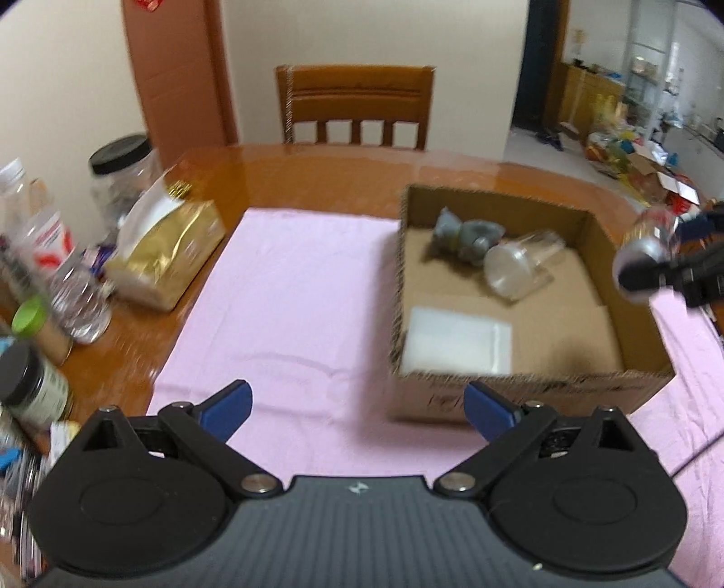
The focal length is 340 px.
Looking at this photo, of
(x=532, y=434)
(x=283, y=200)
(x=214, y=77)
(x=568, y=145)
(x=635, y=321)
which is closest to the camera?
(x=532, y=434)

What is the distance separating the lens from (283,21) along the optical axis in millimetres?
1388

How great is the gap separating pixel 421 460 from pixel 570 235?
13.37 inches

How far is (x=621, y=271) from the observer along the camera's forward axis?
0.575ft

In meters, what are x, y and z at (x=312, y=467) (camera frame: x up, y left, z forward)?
(-0.122, 0.034, 0.230)

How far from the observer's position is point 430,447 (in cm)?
24.0

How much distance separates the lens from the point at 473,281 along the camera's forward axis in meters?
0.338

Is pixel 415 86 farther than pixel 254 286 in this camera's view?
Yes

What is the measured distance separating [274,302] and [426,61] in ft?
6.190

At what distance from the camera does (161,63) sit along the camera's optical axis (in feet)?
3.557

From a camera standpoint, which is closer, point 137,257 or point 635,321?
point 635,321

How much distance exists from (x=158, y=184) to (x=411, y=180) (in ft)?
1.196

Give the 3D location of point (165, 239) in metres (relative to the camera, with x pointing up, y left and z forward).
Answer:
(0.070, 0.208, 0.317)

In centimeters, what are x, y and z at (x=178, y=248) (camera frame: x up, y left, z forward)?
(6.0, 19.2, 32.1)

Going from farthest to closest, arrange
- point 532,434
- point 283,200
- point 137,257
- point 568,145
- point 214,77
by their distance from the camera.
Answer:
1. point 568,145
2. point 214,77
3. point 283,200
4. point 137,257
5. point 532,434

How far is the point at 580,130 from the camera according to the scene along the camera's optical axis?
2739mm

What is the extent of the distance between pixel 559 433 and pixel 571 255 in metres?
0.381

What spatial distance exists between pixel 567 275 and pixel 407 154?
36.4 cm

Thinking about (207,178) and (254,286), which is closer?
(254,286)

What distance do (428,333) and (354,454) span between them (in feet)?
0.351

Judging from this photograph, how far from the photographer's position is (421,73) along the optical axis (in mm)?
658

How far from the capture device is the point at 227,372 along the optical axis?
0.281 meters

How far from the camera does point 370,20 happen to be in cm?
136.6
